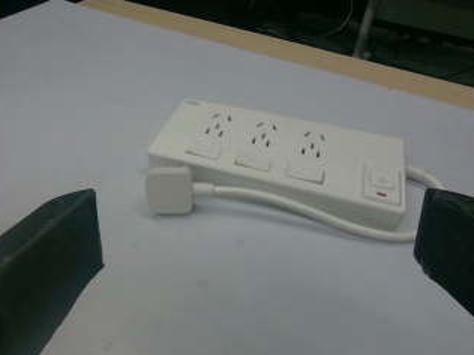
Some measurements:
> Taking horizontal pixel position as a number rising toward the right, does the white plug score higher than the white power strip?
A: no
B: yes
A
> Moving from the white power strip to the white plug, does the horizontal pixel coordinate increase?
A: no
B: yes
A
